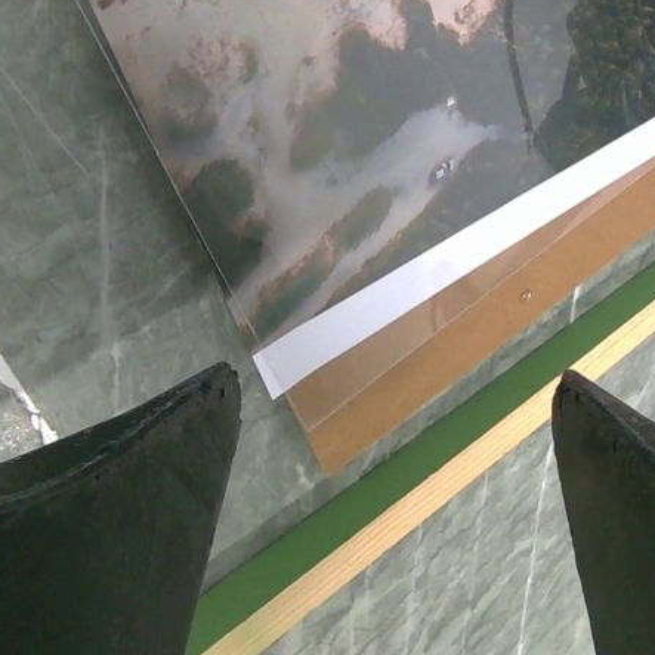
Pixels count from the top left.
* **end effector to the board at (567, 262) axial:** 4 in
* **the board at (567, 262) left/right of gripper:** Right
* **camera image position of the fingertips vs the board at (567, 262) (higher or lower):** Lower
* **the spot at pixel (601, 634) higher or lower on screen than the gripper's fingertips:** Lower
